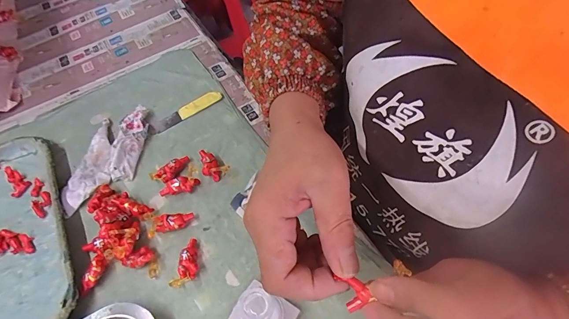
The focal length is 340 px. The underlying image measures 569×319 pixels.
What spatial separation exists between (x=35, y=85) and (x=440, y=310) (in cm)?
59.1

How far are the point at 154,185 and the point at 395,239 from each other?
0.266 m

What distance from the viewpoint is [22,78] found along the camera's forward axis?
0.519 metres

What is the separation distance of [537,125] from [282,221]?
171 mm

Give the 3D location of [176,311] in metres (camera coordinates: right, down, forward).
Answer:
(-0.098, 0.139, 0.313)

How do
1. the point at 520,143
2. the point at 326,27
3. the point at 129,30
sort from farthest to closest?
the point at 129,30 → the point at 326,27 → the point at 520,143

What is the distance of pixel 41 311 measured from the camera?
31.8 cm

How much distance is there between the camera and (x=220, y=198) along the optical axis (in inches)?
14.83

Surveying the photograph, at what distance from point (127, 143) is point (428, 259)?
1.132ft

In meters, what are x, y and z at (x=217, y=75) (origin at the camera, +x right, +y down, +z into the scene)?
(-0.095, -0.119, 0.485)

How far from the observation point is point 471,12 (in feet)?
0.643

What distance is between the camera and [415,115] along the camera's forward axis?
10.02 inches

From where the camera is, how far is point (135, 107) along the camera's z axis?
1.495 ft

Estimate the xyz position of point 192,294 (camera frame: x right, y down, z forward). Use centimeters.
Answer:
(-8.6, 12.6, 32.1)

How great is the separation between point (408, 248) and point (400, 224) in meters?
0.022

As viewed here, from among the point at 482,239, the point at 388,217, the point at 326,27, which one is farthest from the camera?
the point at 326,27

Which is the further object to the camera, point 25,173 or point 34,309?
point 25,173

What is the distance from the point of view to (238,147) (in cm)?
41.1

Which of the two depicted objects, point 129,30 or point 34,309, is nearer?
point 34,309

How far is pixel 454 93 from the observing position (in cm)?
23.4

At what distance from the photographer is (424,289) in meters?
0.196

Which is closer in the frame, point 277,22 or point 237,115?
point 277,22

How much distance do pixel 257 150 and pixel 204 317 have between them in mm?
187
